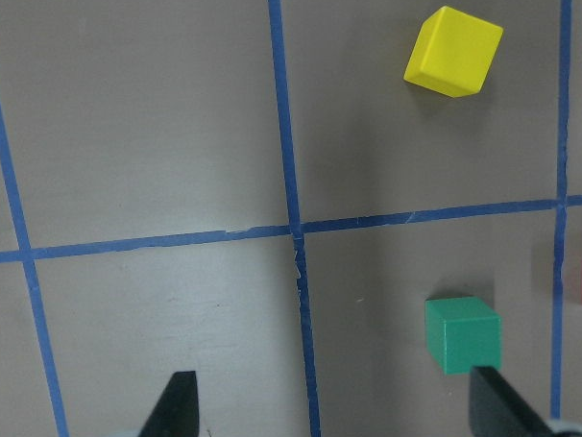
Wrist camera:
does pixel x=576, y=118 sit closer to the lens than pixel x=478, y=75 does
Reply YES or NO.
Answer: NO
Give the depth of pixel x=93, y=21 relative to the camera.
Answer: It's 360 millimetres away.
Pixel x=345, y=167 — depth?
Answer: About 388 millimetres.
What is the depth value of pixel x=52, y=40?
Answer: That's 361 millimetres.
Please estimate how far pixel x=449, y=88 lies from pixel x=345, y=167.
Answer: It's about 104 millimetres.
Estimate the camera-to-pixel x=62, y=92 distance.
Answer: 369 millimetres, roughly.
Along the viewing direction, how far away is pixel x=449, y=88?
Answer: Looks like 348 millimetres.
